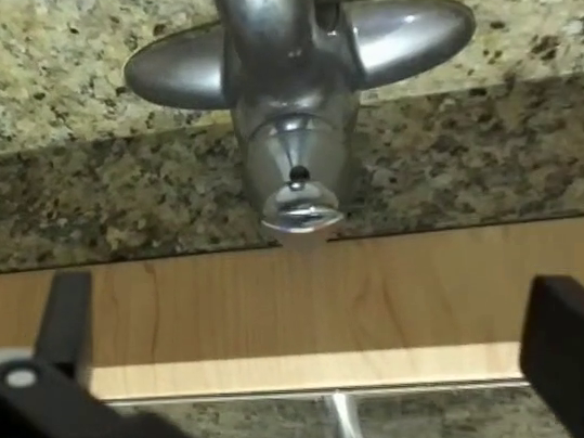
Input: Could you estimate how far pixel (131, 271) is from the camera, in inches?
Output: around 14.4 in
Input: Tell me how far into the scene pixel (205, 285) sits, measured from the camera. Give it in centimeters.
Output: around 35.6 cm
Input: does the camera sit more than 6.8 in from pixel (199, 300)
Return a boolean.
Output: true
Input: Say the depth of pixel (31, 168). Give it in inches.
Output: around 16.1 in
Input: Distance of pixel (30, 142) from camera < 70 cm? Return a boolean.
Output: true
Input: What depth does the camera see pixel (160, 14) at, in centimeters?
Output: around 34.4 cm
